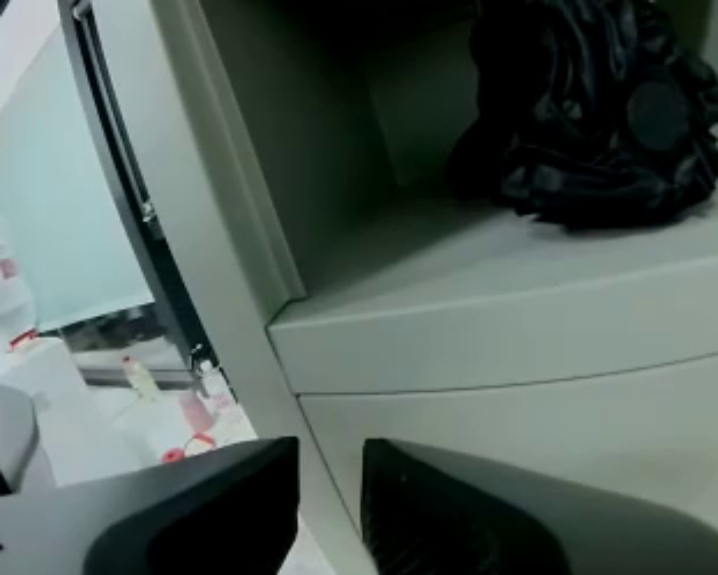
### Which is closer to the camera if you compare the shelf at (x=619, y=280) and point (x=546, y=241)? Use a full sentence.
The nearer to the camera, of the shelf at (x=619, y=280) and point (x=546, y=241), is the shelf at (x=619, y=280).

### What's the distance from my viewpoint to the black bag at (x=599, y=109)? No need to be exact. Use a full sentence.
The black bag at (x=599, y=109) is at a depth of 83mm.

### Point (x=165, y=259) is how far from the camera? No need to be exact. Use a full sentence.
The range from the camera to point (x=165, y=259) is 1111mm.

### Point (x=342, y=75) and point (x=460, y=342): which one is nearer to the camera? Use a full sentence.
Comparing point (x=342, y=75) with point (x=460, y=342), the nearer to the camera is point (x=460, y=342).

